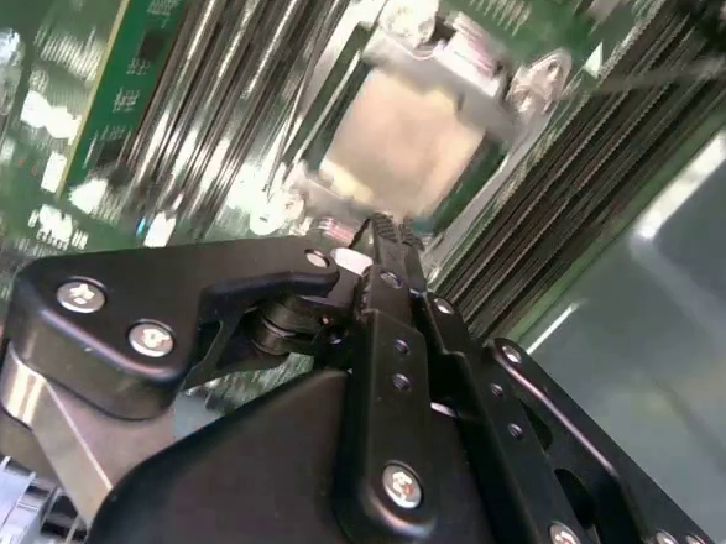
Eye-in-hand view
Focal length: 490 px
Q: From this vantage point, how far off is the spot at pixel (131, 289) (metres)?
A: From where the picture was taken, the spot at pixel (131, 289) is about 0.074 m away.
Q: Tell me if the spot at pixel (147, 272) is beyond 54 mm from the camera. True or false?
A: True
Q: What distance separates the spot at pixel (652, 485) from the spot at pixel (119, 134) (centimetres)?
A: The actual distance between the spot at pixel (652, 485) and the spot at pixel (119, 134) is close to 16.1 cm.
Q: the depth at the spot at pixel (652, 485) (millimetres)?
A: The spot at pixel (652, 485) has a depth from the camera of 94 mm.
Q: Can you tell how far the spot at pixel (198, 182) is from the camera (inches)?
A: The camera is separated from the spot at pixel (198, 182) by 6.6 in.
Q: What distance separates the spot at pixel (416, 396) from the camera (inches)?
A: The camera is separated from the spot at pixel (416, 396) by 3.2 in.
